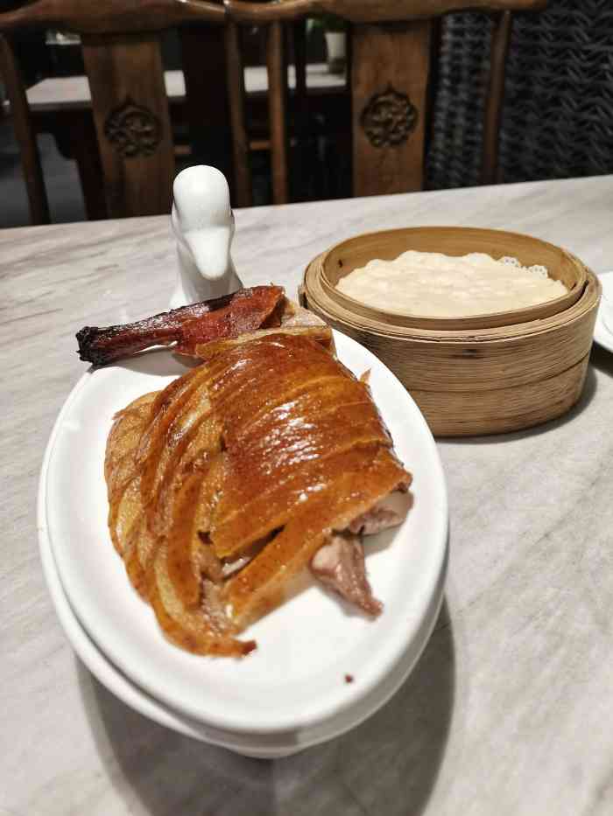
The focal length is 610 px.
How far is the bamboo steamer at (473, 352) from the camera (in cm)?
43.0
